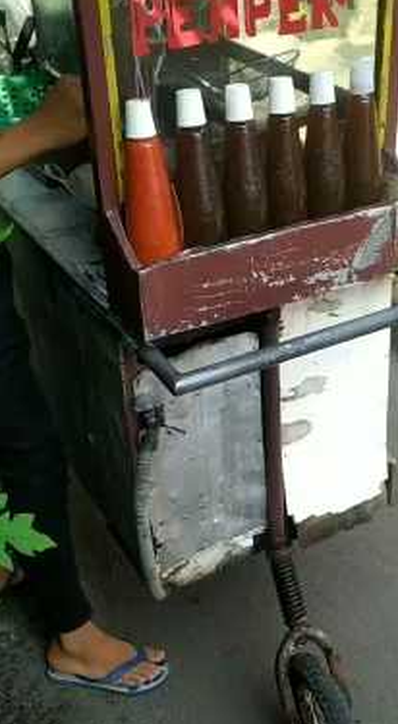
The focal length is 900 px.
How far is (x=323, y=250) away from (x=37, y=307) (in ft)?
3.38

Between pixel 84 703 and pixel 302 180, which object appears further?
pixel 84 703

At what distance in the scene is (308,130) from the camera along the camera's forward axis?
1.89 metres

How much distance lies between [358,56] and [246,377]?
77 centimetres

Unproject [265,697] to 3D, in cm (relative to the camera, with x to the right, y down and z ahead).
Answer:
(18, 93, 244)

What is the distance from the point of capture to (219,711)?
2422 mm

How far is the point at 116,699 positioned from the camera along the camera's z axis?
8.16ft

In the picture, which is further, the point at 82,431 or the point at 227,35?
the point at 82,431

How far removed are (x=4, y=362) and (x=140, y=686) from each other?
1.00 meters

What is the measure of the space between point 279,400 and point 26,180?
1.10m

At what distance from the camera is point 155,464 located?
2041mm

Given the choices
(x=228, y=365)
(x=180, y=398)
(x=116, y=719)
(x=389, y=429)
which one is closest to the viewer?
(x=228, y=365)

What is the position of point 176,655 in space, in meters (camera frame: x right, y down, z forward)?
(-0.07, 0.86, 2.61)

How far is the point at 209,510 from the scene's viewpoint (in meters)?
2.19

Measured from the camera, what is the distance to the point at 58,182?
98.5 inches

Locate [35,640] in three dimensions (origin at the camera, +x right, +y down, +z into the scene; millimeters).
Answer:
(-494, 842, 2704)

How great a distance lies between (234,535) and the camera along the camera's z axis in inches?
88.6

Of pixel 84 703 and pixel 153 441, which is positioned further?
pixel 84 703

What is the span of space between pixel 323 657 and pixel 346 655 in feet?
1.09

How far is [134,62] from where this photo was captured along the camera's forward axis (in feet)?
6.11

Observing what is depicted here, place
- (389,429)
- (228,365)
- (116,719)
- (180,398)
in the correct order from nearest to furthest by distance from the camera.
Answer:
(228,365) < (180,398) < (116,719) < (389,429)

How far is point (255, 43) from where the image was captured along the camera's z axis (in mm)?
2004

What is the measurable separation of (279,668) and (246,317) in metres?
0.86
